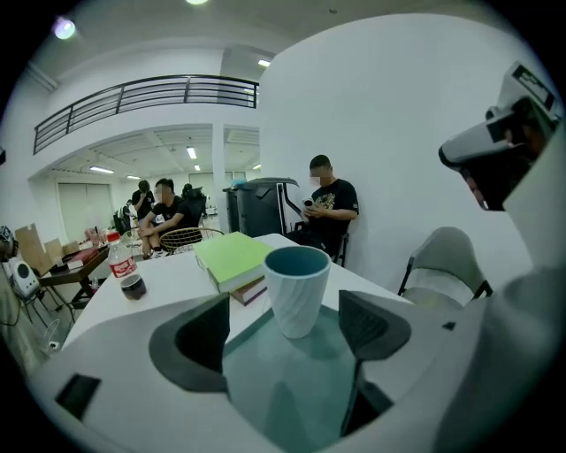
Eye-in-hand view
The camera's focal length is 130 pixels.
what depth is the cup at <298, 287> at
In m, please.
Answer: roughly 0.12 metres
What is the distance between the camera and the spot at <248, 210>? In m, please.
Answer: roughly 1.27 metres
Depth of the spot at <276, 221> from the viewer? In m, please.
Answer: roughly 1.36 metres
